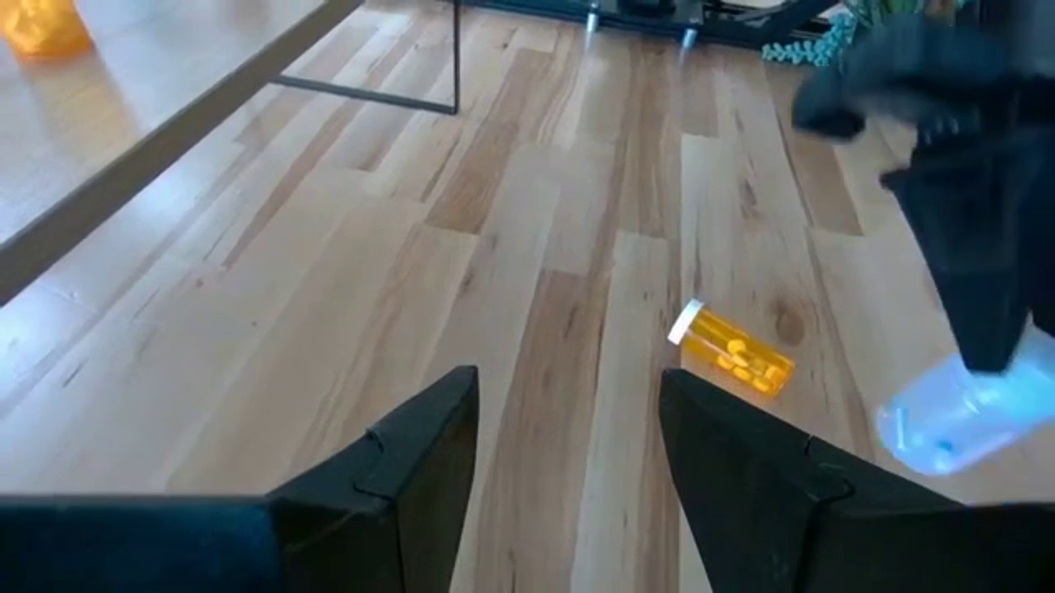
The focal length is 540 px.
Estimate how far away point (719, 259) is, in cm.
35.6
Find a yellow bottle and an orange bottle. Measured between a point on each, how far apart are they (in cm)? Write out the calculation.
Yellow bottle: pixel (716, 343), depth: about 29.2 cm
Orange bottle: pixel (42, 25), depth: about 17.6 cm
Offset in the image plane: about 28.7 cm
Depth offset = 29.2 - 17.6 = 11.6 cm
Straight-line distance = sqrt(offset in the image plane^2 + depth offset^2) = sqrt(28.7^2 + 11.6^2) = 31.0 cm
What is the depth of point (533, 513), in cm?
23.7
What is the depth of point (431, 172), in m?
0.40
